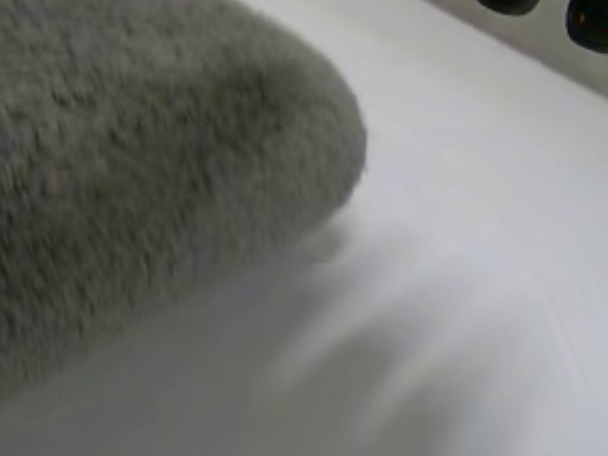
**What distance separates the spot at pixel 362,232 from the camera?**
Roughly 40.0 centimetres

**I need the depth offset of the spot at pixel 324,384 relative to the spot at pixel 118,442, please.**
Roughly 4.8 centimetres

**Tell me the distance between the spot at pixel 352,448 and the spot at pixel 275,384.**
Roughly 3.6 centimetres

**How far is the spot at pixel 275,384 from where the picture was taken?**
Roughly 31.2 centimetres

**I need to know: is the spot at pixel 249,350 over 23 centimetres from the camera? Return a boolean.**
True

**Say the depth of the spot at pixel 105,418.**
Roughly 27.8 centimetres

